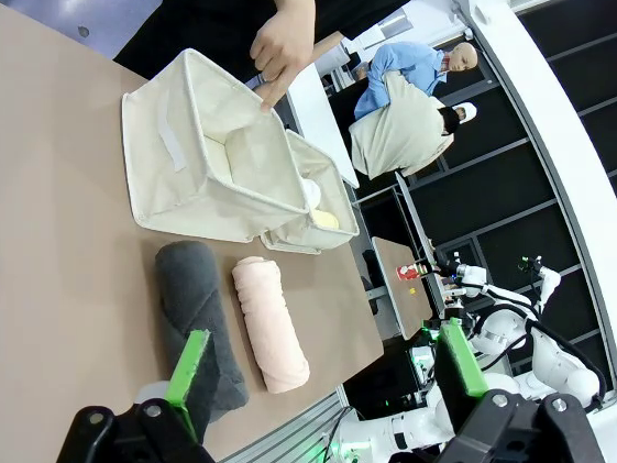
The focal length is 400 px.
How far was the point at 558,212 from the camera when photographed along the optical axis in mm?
3613

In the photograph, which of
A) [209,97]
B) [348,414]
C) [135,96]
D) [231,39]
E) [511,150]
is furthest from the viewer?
[511,150]

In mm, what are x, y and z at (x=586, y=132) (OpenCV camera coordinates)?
(2787, -992, 3240)

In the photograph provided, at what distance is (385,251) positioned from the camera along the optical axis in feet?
7.266

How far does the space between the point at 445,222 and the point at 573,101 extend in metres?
1.924

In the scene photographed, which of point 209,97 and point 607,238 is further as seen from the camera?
point 607,238

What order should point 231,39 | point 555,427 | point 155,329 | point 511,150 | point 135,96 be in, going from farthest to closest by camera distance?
point 511,150 > point 231,39 > point 135,96 > point 155,329 > point 555,427

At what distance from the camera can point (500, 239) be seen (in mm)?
3897

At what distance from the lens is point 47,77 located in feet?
1.329

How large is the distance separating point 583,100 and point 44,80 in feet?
14.389

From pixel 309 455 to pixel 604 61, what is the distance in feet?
14.754

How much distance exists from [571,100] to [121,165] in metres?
4.246

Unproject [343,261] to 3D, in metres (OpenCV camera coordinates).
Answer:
(0.105, 0.089, 1.185)

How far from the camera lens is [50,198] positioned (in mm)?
370

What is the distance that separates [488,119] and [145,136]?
417.5 cm

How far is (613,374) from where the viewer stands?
3.195 meters

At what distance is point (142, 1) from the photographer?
214.1cm

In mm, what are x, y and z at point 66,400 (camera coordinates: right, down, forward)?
(-229, 159, 305)

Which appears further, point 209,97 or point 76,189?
point 209,97

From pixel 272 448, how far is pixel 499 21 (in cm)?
449.4

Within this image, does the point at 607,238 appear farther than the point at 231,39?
Yes

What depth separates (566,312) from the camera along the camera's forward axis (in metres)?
3.538

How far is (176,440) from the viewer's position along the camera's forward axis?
8.9cm
